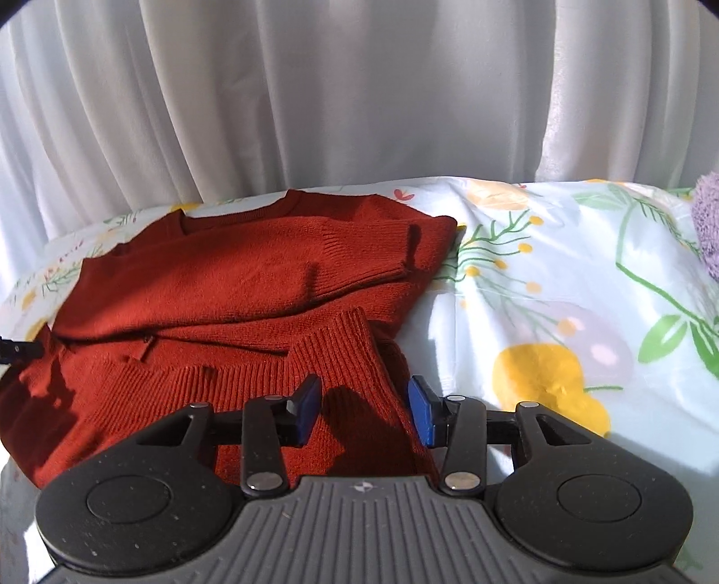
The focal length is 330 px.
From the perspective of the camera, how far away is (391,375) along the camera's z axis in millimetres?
154

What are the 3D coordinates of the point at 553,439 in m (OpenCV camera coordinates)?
(0.048, 0.035, 0.070)

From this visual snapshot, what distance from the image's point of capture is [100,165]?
434 mm

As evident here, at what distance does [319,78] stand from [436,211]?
8.90 inches

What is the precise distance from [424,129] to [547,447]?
1.315 ft

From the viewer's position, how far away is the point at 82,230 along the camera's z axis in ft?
1.652

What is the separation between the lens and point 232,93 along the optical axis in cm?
35.8

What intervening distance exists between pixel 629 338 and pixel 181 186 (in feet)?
1.914

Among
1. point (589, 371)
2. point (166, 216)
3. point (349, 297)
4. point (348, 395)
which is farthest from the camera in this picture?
point (166, 216)

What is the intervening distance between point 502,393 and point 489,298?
7.1 centimetres

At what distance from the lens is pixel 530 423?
0.246 feet

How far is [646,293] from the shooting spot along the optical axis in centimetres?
18.3

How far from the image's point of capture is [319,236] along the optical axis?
0.890 ft

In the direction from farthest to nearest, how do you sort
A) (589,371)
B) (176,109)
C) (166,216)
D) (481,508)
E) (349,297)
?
(166,216), (176,109), (349,297), (589,371), (481,508)

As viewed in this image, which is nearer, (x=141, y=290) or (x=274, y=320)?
(x=274, y=320)

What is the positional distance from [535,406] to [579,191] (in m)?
0.293

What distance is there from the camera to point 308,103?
1.194 feet

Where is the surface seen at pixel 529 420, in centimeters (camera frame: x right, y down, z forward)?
(4.3, 3.1, 7.6)

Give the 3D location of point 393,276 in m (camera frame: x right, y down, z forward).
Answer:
(0.020, -0.018, 0.224)

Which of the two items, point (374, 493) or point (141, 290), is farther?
point (141, 290)

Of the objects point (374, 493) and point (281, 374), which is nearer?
point (374, 493)

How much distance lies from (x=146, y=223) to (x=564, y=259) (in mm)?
544

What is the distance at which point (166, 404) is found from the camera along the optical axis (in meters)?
0.156
